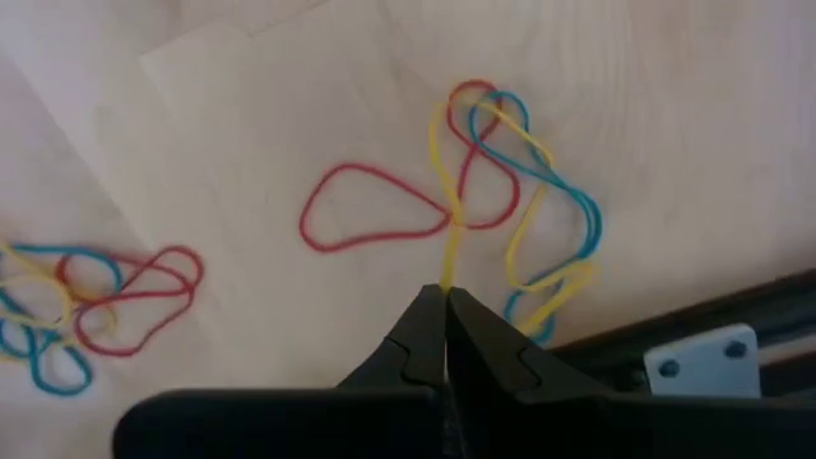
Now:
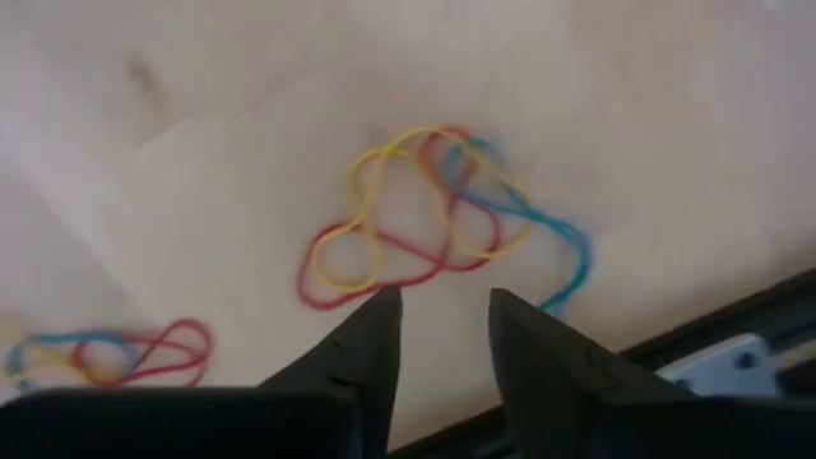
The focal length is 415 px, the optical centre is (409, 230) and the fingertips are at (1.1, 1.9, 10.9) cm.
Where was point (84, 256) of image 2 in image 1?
[77, 167]
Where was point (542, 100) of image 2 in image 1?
[579, 61]
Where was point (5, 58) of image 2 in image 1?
out of view
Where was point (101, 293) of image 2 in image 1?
[93, 211]
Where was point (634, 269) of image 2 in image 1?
[641, 248]
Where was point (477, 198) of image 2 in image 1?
[498, 155]
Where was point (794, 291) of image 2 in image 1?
[792, 288]
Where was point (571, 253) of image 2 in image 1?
[582, 223]
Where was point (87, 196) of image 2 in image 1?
[85, 103]
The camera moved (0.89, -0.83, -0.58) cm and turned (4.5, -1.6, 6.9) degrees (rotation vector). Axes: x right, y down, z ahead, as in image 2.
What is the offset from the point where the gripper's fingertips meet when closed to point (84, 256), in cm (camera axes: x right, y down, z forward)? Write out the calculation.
Match in image 1: (77, 167)
Lens distortion: small
Corrected for the turn = (77, 167) rotated by (-4.5, 1.6, -6.9) degrees = (94, 239)
Disparity in y = 239 - 256 = -17 px
Pixels from centre = 239 - 230 = 9 px
Depth = (focal length * move down - pixels from centre * move ahead) / disparity = (415 * (-0.83) - 9 * (-0.58)) / (-17) = (-344.45 - (-5.22)) / (-17) = -339.23 / (-17) = 20.0 cm
Right of the camera ~ -15.9 cm
Down from the camera ~ 1.3 cm
Offset = (right, down, depth) - fingertips = (-15.9, 1.3, 20.0) - (1.1, 1.9, 10.9) = (-17.0, -0.6, 9.1) cm
Between the fingers? no
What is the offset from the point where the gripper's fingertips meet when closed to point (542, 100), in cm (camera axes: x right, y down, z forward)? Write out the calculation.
Match in image 1: (579, 61)
Lens distortion: small
Corrected for the turn = (579, 61) rotated by (-4.5, 1.6, -6.9) degrees = (568, 77)
Disparity in x = 568 - 542 = 26 px
Pixels from centre = 568 - 409 = 159 px
Depth = (focal length * move right - pixels from centre * move ahead) / disparity = (415 * 0.89 - 159 * (-0.58)) / 26 = (369.35 - (-92.22)) / 26 = 461.57 / 26 = 17.8 cm
Right of the camera = (x - centre x) * depth / focal length = (542 - 409) * 17.8 / 415 = 5.7 cm
Down from the camera = (y - centre y) * depth / focal length = (100 - 230) * 17.8 / 415 = -5.6 cm
Offset = (right, down, depth) - fingertips = (5.7, -5.6, 17.8) - (1.1, 1.9, 10.9) = (4.6, -7.5, 6.9) cm
Between the fingers? no
